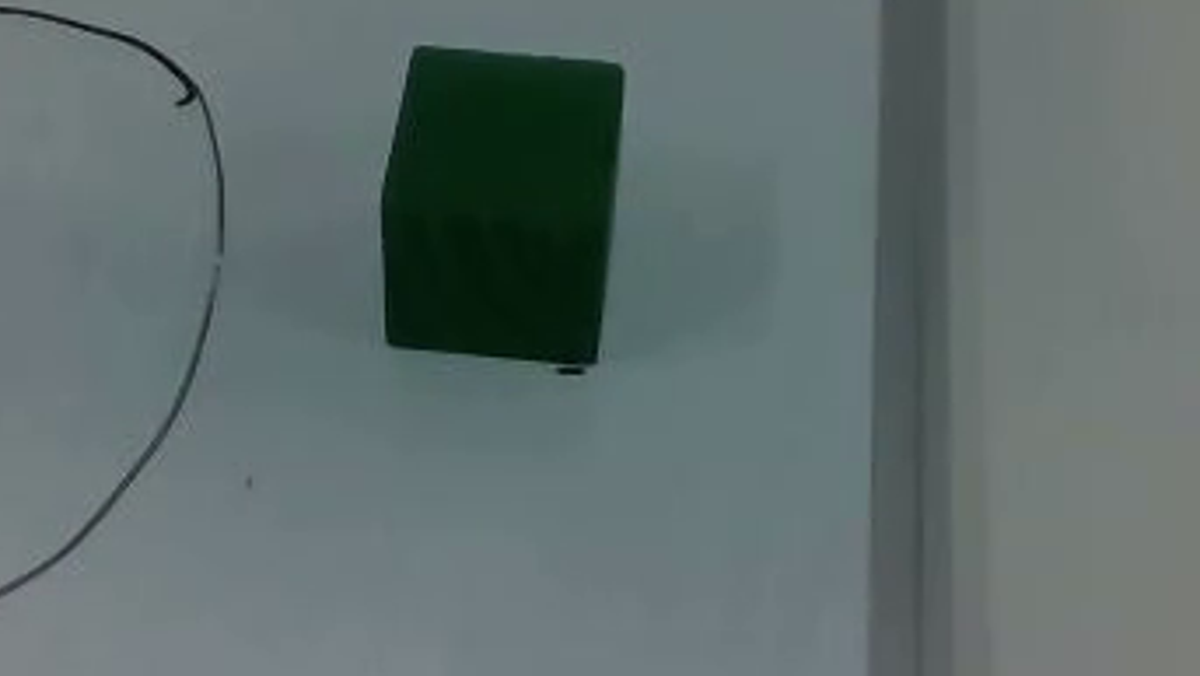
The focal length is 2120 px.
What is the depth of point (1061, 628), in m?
0.442
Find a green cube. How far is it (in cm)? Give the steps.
Pixel: (509, 138)
Endpoints: (483, 355), (512, 59)
Span in the image = sqrt((512 - 483)^2 + (355 - 59)^2) = 297 px
Real span ≈ 6.7 cm
Distance = focal length * real span / span in the image = 2120 * 6.7 / 297 = 47.8 cm
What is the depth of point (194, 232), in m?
0.514
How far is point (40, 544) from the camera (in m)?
0.455
